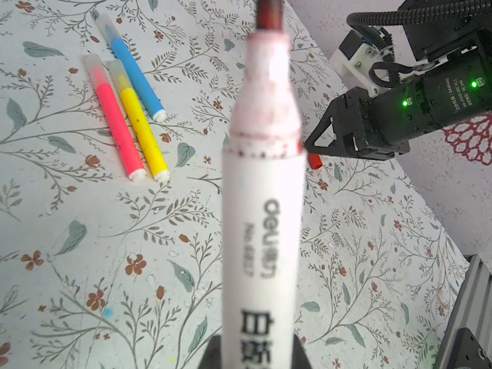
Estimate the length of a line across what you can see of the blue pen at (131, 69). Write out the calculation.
Real span ≈ 14.1 cm
Opposite edges: (98, 12), (162, 121)
Apparent span = √((162 - 98)² + (121 - 12)²) = 126 px
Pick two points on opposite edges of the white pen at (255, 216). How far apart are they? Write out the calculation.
Real span ≈ 1.5 cm
Opposite edges: (222, 215), (300, 219)
Apparent span = √((300 - 222)² + (219 - 215)²) = 78 px
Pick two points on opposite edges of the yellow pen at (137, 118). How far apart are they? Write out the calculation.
Real span ≈ 13.7 cm
Opposite edges: (113, 61), (164, 182)
Apparent span = √((164 - 113)² + (182 - 61)²) = 131 px
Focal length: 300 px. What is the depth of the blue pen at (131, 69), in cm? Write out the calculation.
Distance = focal length · real span / apparent span = 300 · 14.1 / 126 = 33.6 cm
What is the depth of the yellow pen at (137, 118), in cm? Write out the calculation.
Distance = focal length · real span / apparent span = 300 · 13.7 / 131 = 31.4 cm
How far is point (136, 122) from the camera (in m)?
0.297
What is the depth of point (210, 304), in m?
0.264
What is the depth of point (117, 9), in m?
0.372
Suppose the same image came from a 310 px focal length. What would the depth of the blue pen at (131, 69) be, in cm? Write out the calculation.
Distance = focal length · real span / apparent span = 310 · 14.1 / 126 = 34.7 cm
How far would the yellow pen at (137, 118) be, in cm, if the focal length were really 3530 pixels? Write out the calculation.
Distance = focal length · real span / apparent span = 3530 · 13.7 / 131 = 369.2 cm
